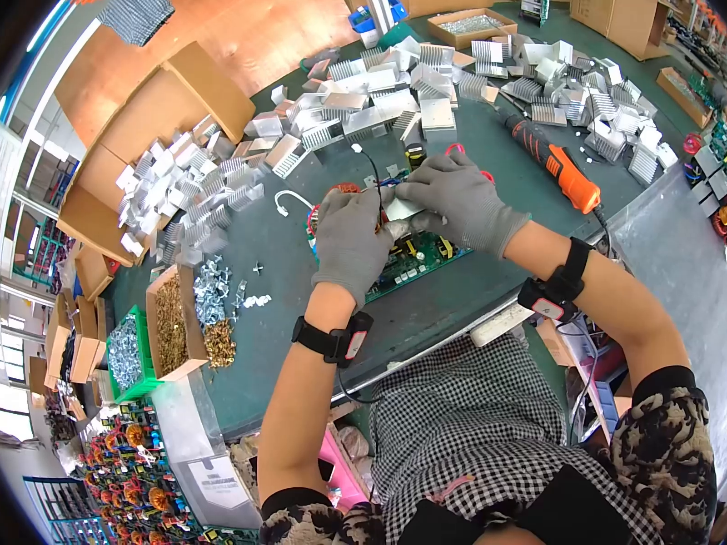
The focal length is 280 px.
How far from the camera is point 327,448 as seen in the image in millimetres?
725

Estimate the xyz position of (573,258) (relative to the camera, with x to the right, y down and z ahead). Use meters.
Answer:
(0.202, -0.015, 0.215)

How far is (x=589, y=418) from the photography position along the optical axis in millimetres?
679

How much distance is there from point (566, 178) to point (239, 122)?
0.687 metres

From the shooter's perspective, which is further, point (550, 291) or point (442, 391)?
point (442, 391)

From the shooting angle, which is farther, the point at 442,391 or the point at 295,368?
the point at 442,391

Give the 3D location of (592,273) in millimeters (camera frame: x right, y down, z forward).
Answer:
(218, -1, 201)

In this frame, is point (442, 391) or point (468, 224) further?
point (442, 391)

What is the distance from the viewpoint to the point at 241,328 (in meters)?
0.437

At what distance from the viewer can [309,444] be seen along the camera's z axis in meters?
0.241

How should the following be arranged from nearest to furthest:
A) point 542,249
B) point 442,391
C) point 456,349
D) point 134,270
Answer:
point 542,249 → point 442,391 → point 456,349 → point 134,270

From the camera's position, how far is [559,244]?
22.9 centimetres

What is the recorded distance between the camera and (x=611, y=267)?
194 mm

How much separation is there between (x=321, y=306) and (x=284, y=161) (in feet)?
0.992

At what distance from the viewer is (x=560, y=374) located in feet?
2.827

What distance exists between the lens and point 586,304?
0.213 meters

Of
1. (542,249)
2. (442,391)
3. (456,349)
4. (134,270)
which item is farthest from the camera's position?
(134,270)

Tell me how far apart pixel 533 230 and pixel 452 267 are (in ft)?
0.432

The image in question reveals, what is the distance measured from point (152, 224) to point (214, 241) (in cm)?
33.7

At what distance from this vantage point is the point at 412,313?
14.34 inches

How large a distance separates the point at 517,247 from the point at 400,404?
1.272 feet

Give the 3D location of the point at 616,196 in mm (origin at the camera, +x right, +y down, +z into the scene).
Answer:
(428, -137, 317)

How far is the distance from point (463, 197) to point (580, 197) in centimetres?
21.5
